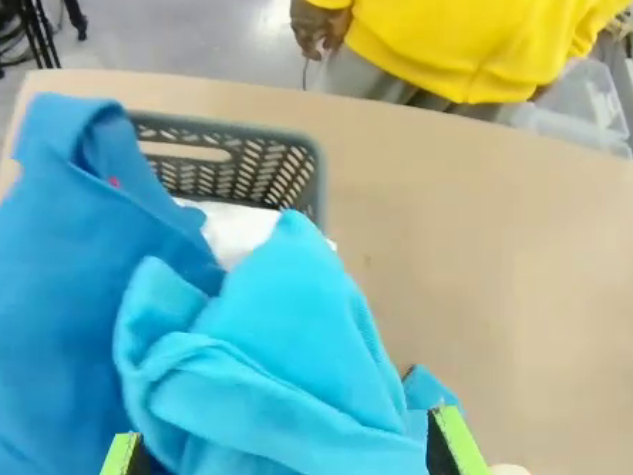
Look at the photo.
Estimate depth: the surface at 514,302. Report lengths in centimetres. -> roughly 53.4 cm
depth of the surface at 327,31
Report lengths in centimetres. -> roughly 73.7 cm
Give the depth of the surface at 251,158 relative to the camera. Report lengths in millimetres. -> roughly 411 mm
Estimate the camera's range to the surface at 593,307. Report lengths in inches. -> roughly 22.2 in
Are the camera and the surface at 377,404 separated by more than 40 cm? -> nope
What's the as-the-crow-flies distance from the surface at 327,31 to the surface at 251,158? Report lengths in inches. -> roughly 16.3 in
